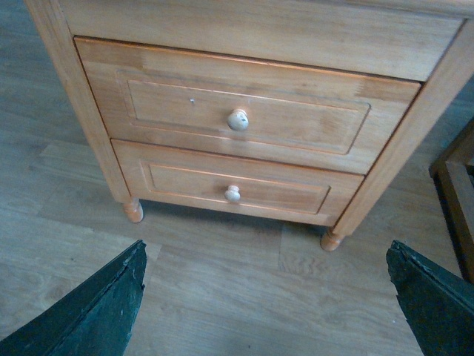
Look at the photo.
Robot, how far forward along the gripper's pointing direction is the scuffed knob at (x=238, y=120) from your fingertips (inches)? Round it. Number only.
10
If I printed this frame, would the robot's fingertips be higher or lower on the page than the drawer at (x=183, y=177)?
lower
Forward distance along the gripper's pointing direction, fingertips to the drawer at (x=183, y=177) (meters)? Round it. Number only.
0.34
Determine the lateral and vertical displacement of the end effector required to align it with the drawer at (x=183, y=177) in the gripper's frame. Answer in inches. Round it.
left 4 and down 6
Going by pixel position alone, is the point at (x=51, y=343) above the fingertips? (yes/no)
no
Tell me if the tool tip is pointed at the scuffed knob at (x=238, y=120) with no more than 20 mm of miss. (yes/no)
no
